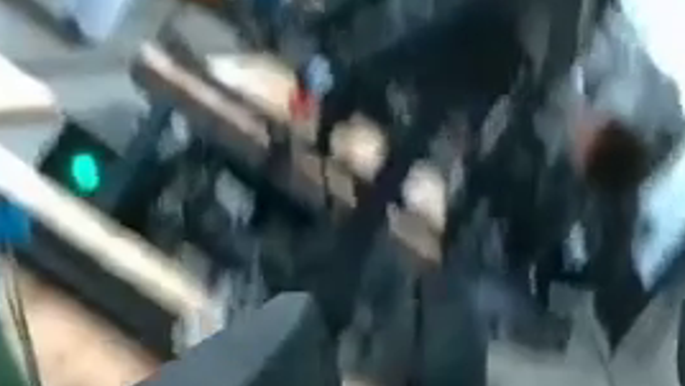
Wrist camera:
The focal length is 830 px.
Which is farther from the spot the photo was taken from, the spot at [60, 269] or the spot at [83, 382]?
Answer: spot at [60, 269]
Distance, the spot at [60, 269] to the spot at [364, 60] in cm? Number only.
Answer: 48.9
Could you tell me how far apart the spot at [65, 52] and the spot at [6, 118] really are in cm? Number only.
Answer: 367.0
